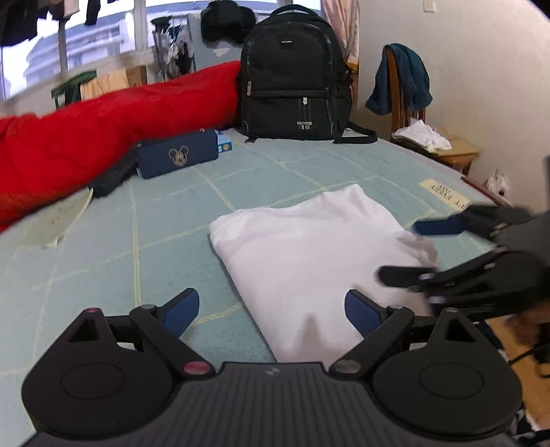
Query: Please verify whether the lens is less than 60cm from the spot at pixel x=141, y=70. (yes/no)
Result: no
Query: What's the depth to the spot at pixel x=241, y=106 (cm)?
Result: 76.7
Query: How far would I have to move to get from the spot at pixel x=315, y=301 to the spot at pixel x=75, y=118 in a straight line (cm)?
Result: 79.6
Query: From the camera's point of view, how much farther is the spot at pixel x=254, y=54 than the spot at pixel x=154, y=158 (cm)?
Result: 9.3
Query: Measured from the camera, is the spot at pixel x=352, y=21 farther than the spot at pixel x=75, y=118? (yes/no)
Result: yes
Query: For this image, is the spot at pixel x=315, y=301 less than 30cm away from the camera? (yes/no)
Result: yes
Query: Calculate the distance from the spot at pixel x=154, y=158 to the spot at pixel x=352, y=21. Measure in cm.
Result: 190.9
